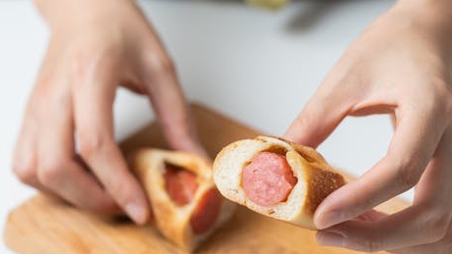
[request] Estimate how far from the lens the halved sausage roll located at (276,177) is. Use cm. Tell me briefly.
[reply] 81.1 cm from the camera.
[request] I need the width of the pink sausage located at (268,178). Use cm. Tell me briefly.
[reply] About 2.7 cm across.
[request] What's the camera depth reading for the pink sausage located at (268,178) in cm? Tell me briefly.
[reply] Looks like 81.2 cm.
